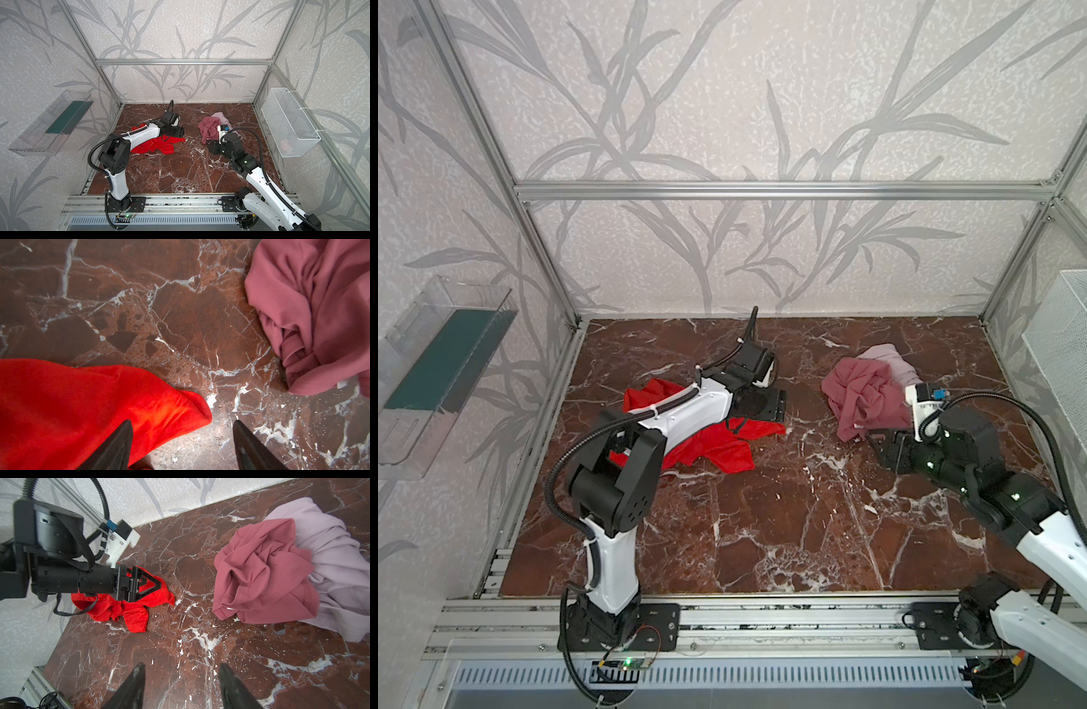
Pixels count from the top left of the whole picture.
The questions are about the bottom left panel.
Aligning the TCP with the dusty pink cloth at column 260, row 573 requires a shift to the right.
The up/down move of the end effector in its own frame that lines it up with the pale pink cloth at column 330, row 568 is 3.0 centimetres up.
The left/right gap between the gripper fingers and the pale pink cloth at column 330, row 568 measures 24.1 centimetres to the right.
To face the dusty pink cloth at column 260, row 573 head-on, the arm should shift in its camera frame up.
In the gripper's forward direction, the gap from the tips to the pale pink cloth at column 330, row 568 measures 13.8 centimetres.
